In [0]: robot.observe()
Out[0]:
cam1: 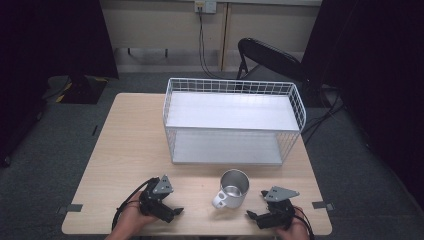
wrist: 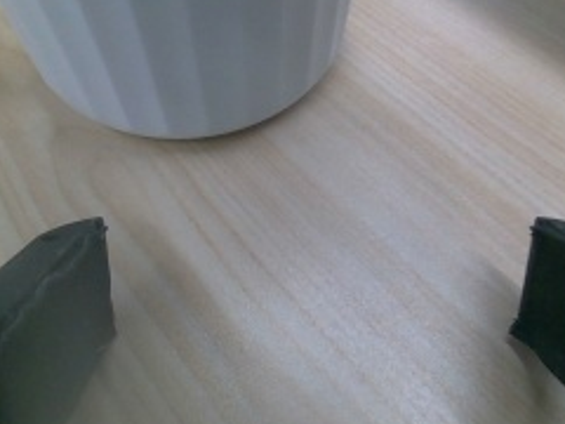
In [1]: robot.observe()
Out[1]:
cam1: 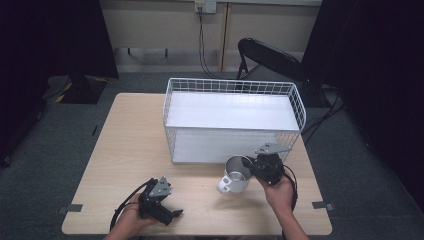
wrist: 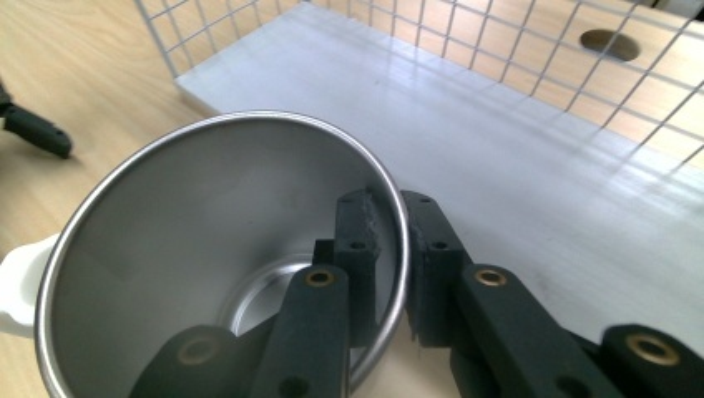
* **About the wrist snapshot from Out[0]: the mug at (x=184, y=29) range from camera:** 90 millimeters.
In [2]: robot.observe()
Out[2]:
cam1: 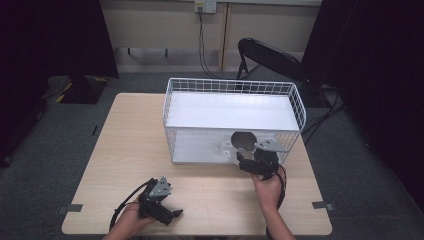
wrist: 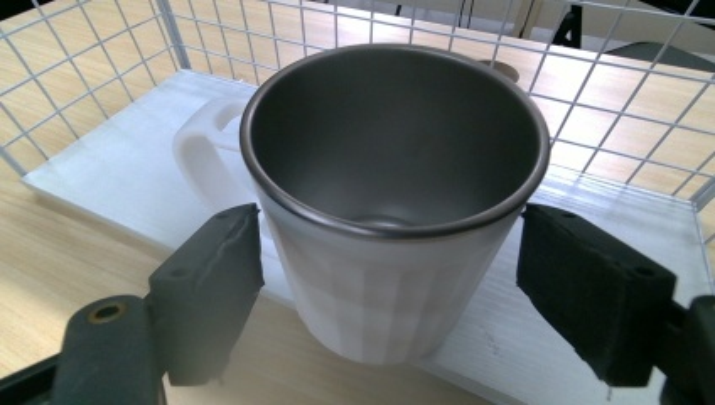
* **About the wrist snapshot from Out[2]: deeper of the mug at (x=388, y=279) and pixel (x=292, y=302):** Pixel (x=292, y=302).
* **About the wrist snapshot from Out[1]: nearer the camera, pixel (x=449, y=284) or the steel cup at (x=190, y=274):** Pixel (x=449, y=284).
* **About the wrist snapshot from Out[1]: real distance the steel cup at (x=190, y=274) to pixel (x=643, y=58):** 389 millimeters.
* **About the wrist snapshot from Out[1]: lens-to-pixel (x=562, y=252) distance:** 193 millimeters.
